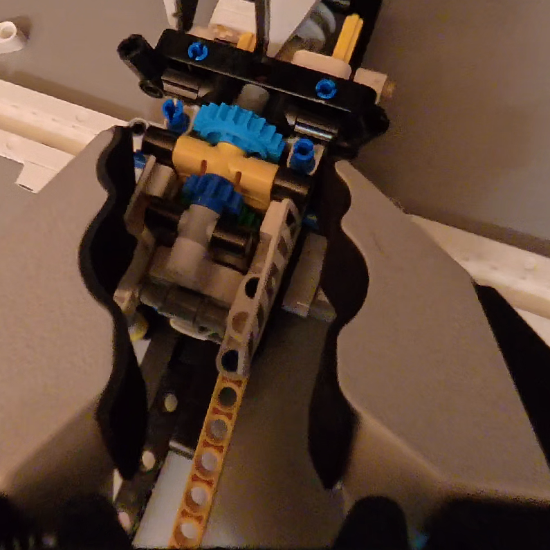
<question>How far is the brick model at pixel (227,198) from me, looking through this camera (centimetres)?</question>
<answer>~12.2 centimetres.</answer>
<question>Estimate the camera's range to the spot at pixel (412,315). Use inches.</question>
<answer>~3.5 inches.</answer>
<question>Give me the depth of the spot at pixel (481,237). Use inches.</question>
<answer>~6.6 inches.</answer>
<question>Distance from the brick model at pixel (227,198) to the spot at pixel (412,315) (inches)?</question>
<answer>~2.0 inches.</answer>
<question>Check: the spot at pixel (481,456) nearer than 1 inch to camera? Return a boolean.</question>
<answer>False</answer>
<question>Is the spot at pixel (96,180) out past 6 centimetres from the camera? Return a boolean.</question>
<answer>True</answer>
